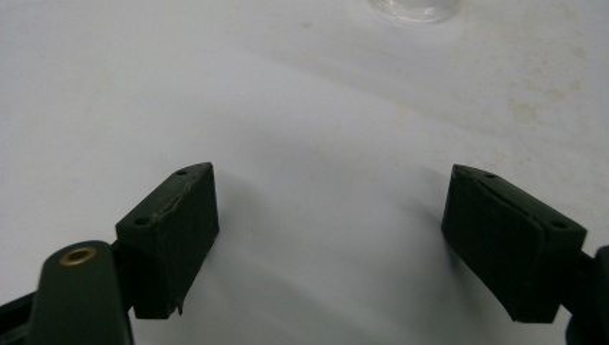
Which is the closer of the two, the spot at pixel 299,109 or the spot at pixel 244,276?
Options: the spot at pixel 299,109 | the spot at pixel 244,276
the spot at pixel 244,276
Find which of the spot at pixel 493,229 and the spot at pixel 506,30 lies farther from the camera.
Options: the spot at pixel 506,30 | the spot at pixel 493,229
the spot at pixel 506,30
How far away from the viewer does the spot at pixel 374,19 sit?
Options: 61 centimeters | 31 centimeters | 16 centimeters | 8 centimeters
16 centimeters
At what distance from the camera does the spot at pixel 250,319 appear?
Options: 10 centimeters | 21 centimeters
10 centimeters
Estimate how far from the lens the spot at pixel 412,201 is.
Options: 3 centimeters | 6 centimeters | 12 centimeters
12 centimeters
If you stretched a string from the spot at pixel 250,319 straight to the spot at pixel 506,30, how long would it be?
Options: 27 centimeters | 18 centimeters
18 centimeters
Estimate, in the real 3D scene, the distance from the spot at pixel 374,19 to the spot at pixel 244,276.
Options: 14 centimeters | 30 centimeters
14 centimeters
